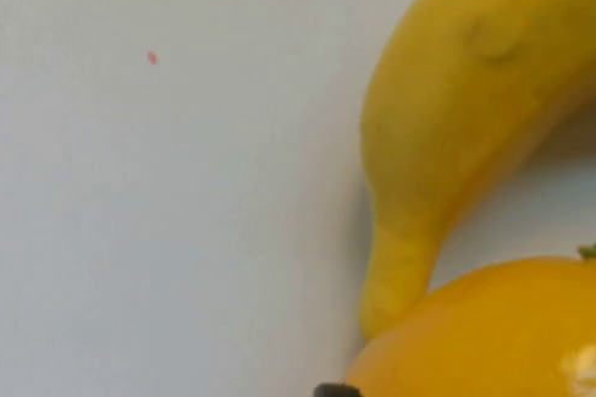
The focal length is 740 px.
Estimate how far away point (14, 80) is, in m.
0.23
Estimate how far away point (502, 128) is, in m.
0.13
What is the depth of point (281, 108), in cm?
18.9
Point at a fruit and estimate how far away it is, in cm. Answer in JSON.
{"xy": [485, 65], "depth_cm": 12.5}
